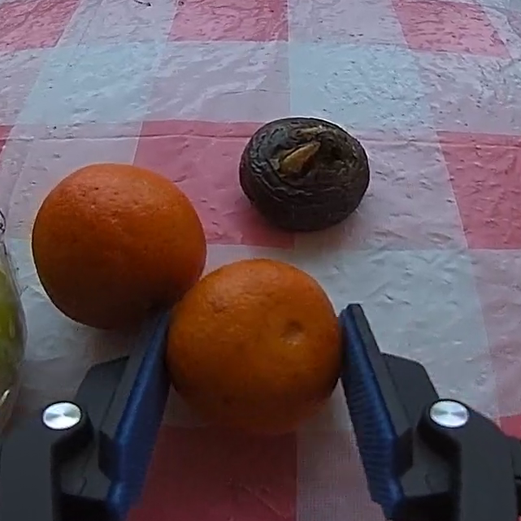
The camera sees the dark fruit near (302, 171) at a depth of 0.145 m.
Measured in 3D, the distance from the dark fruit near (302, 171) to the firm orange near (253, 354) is 0.063 m.
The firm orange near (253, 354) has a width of 0.038 m.
